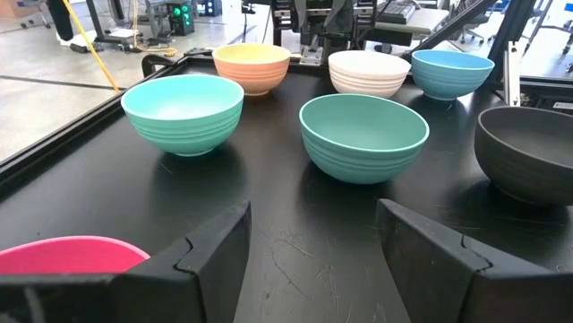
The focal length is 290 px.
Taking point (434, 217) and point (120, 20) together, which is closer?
point (434, 217)

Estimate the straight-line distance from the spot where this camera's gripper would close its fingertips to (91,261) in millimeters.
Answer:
160

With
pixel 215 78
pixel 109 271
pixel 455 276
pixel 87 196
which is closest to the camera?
pixel 455 276

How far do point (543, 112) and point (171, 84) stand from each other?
50.7cm

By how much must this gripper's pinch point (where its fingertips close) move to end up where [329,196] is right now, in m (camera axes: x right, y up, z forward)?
(0.037, -0.017, 0.225)

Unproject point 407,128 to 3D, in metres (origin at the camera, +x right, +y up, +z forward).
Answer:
(0.151, 0.045, 0.366)

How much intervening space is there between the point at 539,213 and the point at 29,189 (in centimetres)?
57.8

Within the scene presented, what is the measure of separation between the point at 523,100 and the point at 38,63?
450.5 centimetres

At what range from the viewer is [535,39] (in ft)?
14.226

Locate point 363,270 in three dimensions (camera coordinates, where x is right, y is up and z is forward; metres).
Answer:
(0.066, -0.093, 0.255)

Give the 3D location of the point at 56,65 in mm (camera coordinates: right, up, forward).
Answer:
(-2662, 1128, 3290)

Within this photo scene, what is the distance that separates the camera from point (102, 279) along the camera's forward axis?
1.38 inches

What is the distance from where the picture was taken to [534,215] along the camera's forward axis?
1.046 ft

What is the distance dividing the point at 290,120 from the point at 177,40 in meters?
4.693

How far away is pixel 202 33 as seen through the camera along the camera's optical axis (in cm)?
489.4

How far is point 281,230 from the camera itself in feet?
0.957

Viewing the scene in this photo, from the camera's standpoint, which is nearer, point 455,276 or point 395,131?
point 455,276

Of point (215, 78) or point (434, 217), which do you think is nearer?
point (434, 217)

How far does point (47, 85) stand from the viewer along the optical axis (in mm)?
2813

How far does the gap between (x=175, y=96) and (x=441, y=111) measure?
18.41 inches

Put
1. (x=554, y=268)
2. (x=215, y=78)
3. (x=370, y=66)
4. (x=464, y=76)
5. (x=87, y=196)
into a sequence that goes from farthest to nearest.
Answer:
(x=370, y=66)
(x=464, y=76)
(x=215, y=78)
(x=87, y=196)
(x=554, y=268)

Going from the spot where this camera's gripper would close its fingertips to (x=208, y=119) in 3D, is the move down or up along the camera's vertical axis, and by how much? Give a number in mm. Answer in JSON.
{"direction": "up", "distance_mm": 70}

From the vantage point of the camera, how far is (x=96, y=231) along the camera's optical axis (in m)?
0.281

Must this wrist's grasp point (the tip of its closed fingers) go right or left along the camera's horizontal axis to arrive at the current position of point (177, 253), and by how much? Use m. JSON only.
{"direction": "left", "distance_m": 0.035}

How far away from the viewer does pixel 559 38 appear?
4207mm

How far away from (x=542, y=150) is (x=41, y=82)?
3836 mm

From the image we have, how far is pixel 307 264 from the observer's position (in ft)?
0.851
